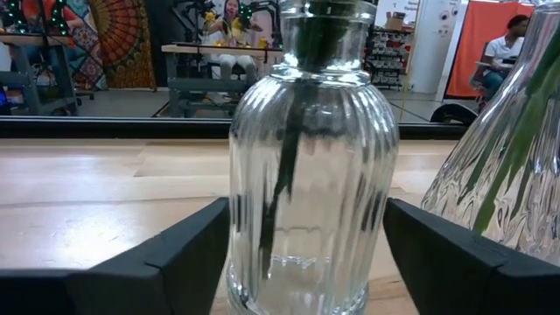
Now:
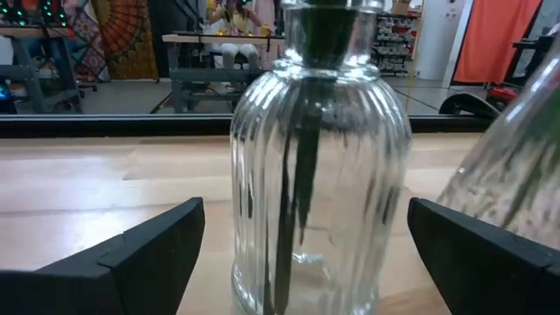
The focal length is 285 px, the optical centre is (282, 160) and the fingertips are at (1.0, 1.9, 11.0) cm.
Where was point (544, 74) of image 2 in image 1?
[513, 80]
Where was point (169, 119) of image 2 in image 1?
[170, 122]
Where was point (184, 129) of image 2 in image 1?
[184, 133]
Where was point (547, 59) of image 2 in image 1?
[516, 67]
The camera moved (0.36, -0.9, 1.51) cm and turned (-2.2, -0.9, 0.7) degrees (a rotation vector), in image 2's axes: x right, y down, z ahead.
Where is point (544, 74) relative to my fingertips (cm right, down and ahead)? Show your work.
In image 1: (513, 80)
Lens distortion: small
Corrected for the turn = (513, 80) rotated by (2.2, 0.9, -0.7) degrees = (522, 64)
Disparity in x = 522 - 544 = -22 px
Pixels from centre = 522 - 282 = 240 px
Depth = (focal length * move right - pixels from centre * move ahead) / disparity = (285 * 0.36 - 240 * 1.51) / (-22) = (102.6 - 362.4) / (-22) = -259.8 / (-22) = 11.8 cm
Right of the camera: about 11.0 cm
Down from the camera: about -3.6 cm
From the fingertips = (right, down, depth) - fingertips = (11.0, -3.6, 11.8) - (1.0, 1.9, 11.0) = (10.0, -5.5, 0.8) cm
Between the fingers? no
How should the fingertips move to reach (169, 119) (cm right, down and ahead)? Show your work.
In image 1: (170, 122)
Lens distortion: small
Corrected for the turn = (170, 122) rotated by (2.2, 0.9, -0.7) degrees = (174, 112)
Disparity in y = 112 - 119 = -7 px, too small to triangulate
Estimated depth: about 31.4 cm
Right of the camera: about -12.6 cm
Down from the camera: about -4.5 cm
From the fingertips = (right, down, depth) - fingertips = (-12.6, -4.5, 31.4) - (1.0, 1.9, 11.0) = (-13.6, -6.4, 20.4) cm
Between the fingers? no
